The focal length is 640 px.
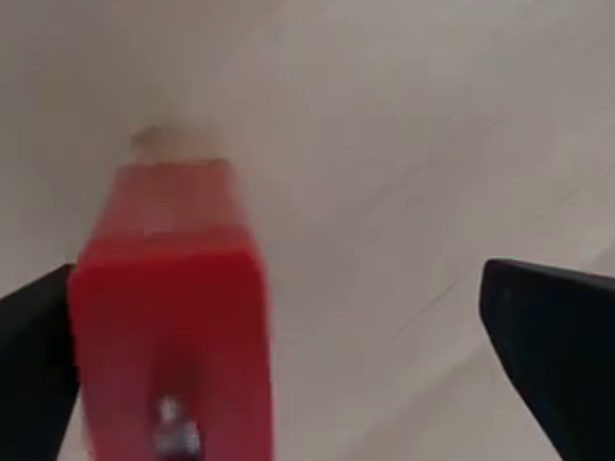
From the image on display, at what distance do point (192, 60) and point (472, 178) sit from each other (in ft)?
0.226

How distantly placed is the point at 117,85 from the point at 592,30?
0.104 meters

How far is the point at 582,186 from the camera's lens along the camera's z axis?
0.156 m

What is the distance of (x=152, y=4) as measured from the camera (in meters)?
0.125

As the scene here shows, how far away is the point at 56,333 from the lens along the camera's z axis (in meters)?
0.087

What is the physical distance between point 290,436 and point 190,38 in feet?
0.330

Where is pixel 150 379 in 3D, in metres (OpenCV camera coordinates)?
(-0.021, 0.019, 0.083)

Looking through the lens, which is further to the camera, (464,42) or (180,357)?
(464,42)

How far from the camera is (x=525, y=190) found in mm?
154

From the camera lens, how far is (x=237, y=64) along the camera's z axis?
0.435ft

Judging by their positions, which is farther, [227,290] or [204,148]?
[204,148]

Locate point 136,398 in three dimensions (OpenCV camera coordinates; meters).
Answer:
(-0.023, 0.022, 0.084)

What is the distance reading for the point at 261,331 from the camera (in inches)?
3.29

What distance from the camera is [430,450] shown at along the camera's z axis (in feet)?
0.571

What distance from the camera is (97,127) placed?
0.432 feet

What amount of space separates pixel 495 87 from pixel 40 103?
0.099 meters

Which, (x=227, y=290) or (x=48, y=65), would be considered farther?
(x=48, y=65)
